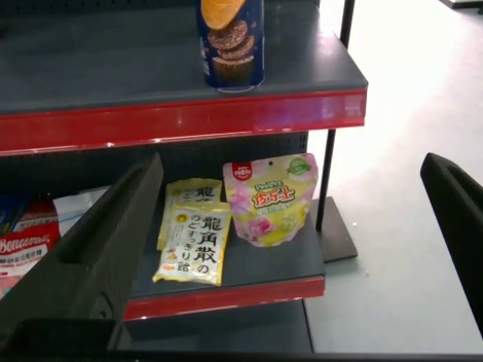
Input: Does the yellow packet at x=193, y=253 have a width larger than 0.052 metres?
Output: Yep
Input: Please give distance of the blue can at x=229, y=10 from the yellow packet at x=193, y=253. I need it in m.
Output: About 0.505 metres, straight-line.
